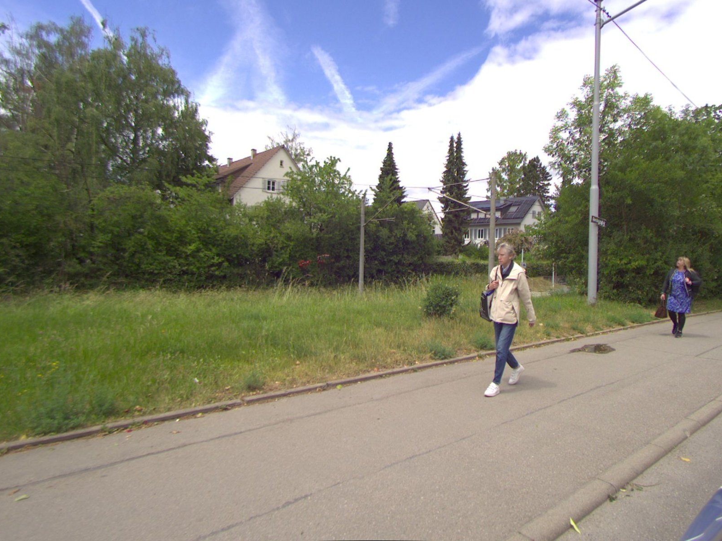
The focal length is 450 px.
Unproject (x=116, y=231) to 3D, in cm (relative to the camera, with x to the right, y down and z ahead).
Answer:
(-1377, -210, 2574)

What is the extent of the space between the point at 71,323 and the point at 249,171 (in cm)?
4031

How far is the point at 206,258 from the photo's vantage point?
1091 inches

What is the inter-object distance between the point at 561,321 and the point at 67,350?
8574 millimetres

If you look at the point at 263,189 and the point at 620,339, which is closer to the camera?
the point at 620,339

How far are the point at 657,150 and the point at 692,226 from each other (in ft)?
14.9

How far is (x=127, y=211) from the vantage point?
84.5 ft

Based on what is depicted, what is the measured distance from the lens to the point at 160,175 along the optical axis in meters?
34.8

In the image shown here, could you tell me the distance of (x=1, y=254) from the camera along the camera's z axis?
23.4 metres

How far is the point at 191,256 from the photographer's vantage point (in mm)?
27714

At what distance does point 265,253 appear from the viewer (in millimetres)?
30595

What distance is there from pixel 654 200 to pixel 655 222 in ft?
4.28

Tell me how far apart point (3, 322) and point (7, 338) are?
97 cm

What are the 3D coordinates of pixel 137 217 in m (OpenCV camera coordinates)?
(-13.25, -3.07, 27.01)

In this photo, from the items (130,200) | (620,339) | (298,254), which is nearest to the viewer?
(620,339)

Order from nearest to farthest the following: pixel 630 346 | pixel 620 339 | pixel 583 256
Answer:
pixel 630 346 < pixel 620 339 < pixel 583 256

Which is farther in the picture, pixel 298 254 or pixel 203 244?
pixel 298 254

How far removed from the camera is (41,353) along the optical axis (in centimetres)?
517

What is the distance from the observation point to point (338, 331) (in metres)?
7.02

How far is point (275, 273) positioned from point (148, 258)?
27.1 feet

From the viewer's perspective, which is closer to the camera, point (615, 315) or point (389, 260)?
point (615, 315)

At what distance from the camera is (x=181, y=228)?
91.7 ft

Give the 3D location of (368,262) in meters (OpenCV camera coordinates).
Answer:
(0.61, -0.58, 34.47)
